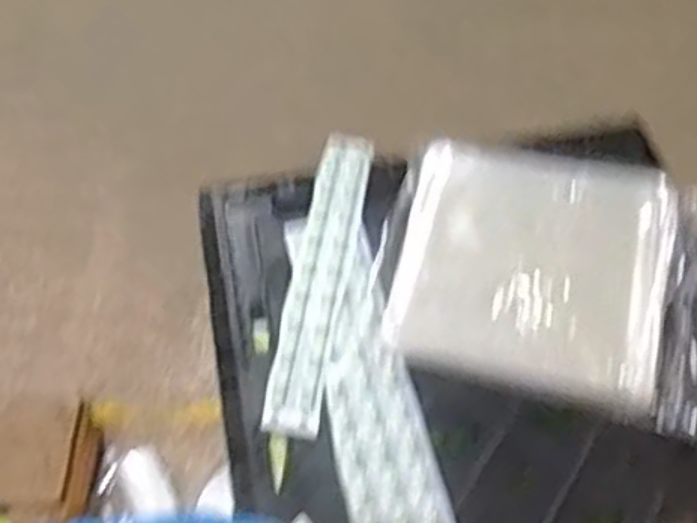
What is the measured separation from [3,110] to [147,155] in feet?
1.311

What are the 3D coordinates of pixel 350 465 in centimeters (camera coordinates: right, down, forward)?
(0.2, 14.0, 60.1)

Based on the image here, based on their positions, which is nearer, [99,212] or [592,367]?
[592,367]

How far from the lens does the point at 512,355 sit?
0.632 metres

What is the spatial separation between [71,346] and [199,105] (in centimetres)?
60.5

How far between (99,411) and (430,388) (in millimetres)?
1078

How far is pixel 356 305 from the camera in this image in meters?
0.670

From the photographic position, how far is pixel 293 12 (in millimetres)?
2031

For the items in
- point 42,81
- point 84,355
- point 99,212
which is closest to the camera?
point 84,355

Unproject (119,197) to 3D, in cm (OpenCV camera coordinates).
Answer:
(-48.1, -13.4, 182.9)

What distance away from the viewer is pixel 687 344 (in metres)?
0.624

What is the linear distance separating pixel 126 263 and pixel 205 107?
0.405 metres

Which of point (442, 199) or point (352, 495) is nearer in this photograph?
point (352, 495)

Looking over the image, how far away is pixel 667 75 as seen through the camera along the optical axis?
1971 mm

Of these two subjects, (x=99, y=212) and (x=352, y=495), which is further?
(x=99, y=212)

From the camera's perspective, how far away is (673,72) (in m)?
1.973

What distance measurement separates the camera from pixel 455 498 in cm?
59.1

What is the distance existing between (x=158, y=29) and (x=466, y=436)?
5.483 ft

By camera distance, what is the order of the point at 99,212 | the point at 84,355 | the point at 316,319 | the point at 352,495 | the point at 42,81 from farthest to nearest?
the point at 42,81
the point at 99,212
the point at 84,355
the point at 316,319
the point at 352,495

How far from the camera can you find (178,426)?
153.3 cm

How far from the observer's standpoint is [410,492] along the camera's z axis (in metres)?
0.591

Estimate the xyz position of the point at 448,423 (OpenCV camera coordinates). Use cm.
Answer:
(7.1, 11.4, 62.0)

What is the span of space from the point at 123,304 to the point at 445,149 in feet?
3.621
